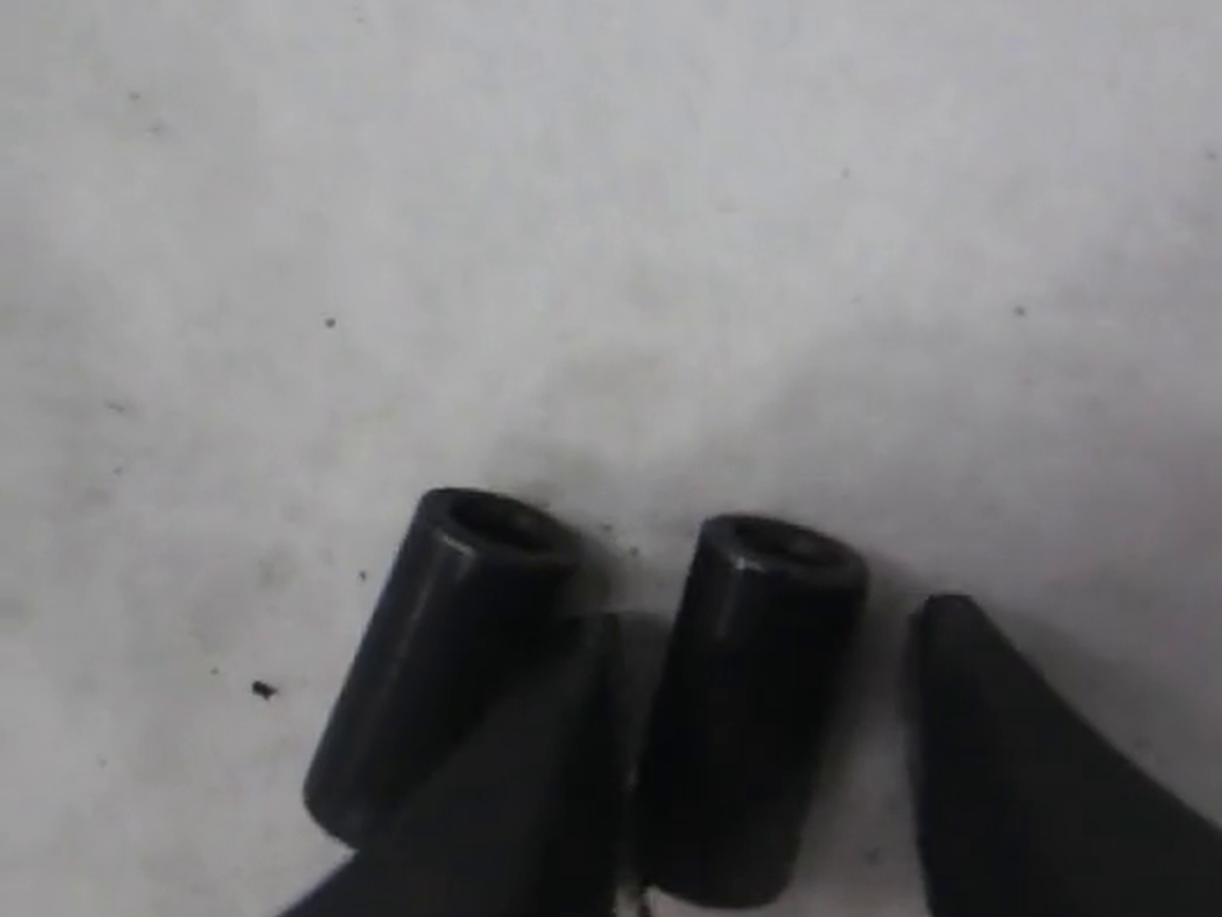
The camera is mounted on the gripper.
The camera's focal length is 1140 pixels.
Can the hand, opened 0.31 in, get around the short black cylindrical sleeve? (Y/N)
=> N
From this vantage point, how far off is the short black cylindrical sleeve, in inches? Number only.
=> 4.5
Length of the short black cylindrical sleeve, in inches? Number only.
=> 1.5
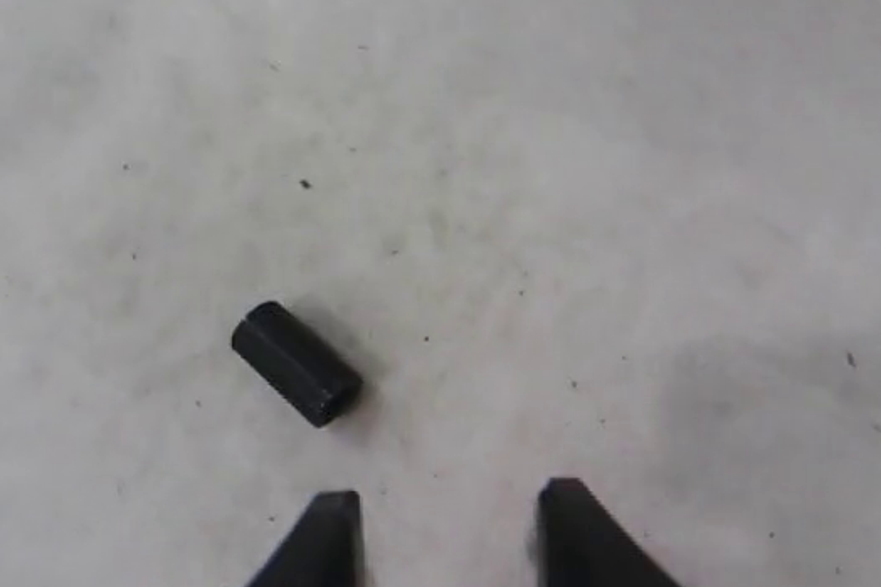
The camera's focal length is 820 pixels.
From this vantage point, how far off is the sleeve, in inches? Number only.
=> 8.9
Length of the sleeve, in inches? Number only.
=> 1.5
